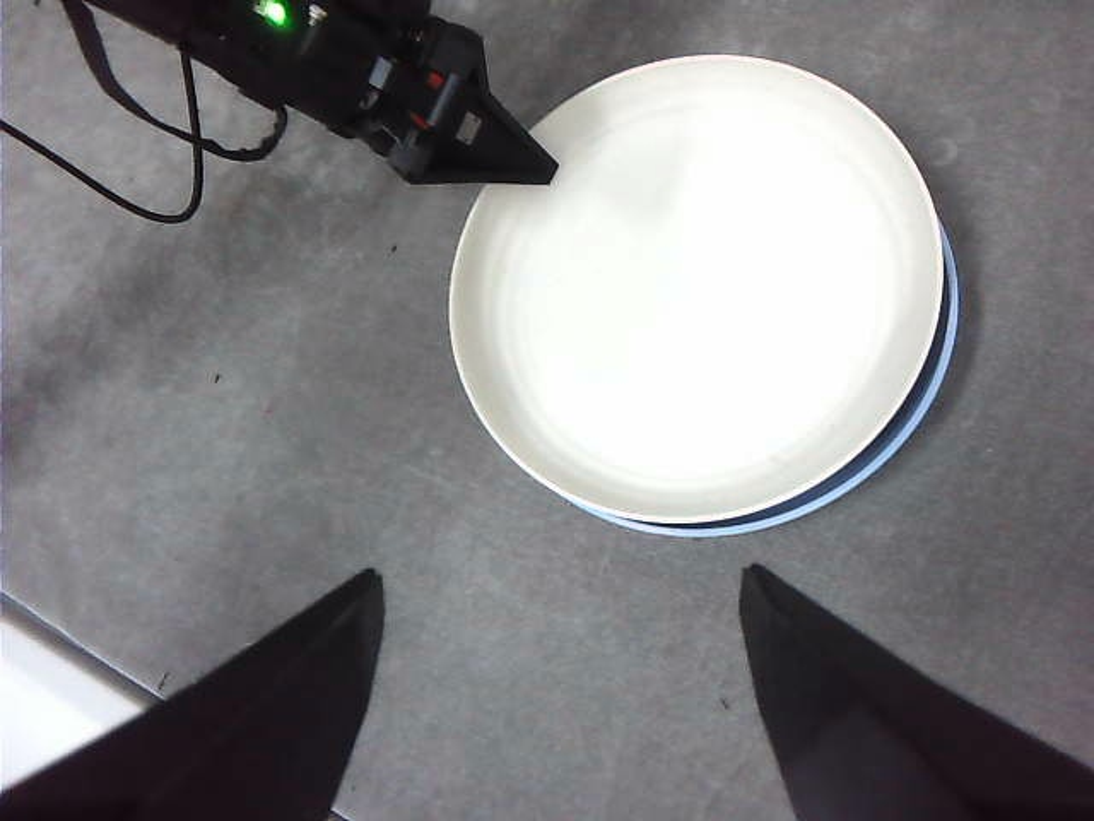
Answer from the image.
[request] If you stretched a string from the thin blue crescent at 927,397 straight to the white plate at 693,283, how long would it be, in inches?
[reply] 4.3 in
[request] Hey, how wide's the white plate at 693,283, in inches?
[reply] 8.2 in
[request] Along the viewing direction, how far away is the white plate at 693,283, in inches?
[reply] 13.8 in
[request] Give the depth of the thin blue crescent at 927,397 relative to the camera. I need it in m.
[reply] 0.297 m
